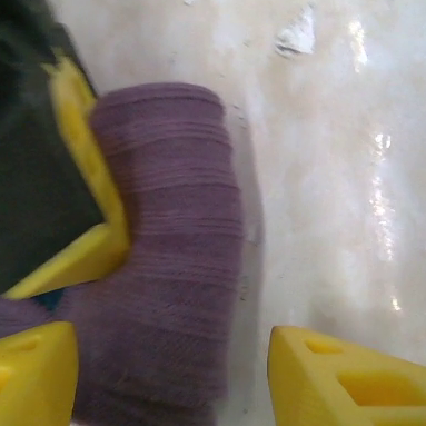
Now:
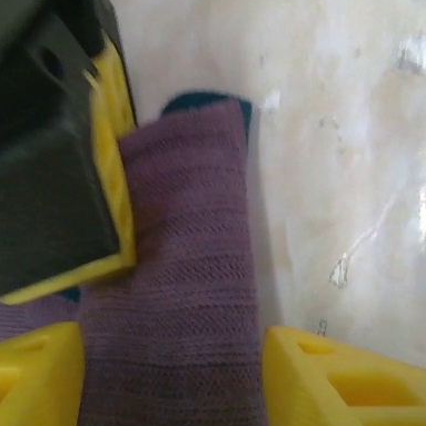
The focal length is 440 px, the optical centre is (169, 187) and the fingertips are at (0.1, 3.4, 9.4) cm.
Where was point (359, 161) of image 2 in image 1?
[259, 135]
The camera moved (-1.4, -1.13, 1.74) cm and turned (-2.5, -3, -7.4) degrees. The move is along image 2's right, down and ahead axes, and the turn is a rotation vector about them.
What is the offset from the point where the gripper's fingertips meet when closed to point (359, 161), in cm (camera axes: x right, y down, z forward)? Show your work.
In image 1: (259, 135)
Lens distortion: small
Corrected for the turn = (259, 135) rotated by (2.5, 3, 7.4) degrees = (291, 128)
Parallax in x = 291 - 359 = -68 px
Pixels from centre = 291 - 169 = 122 px
Depth = (focal length * move right - pixels from centre * move ahead) / parallax = (440 * (-1.4) - 122 * 1.74) / (-68) = (-616 - 212.28) / (-68) = -828.28 / (-68) = 12.2 cm
Right of the camera = (x - centre x) * depth / focal length = (359 - 169) * 12.2 / 440 = 5.3 cm
Down from the camera = (y - centre y) * depth / focal length = (161 - 187) * 12.2 / 440 = -0.7 cm
Offset = (right, down, depth) - fingertips = (5.3, -0.7, 12.2) - (0.1, 3.4, 9.4) = (5.2, -4.1, 2.8) cm
Between the fingers? no
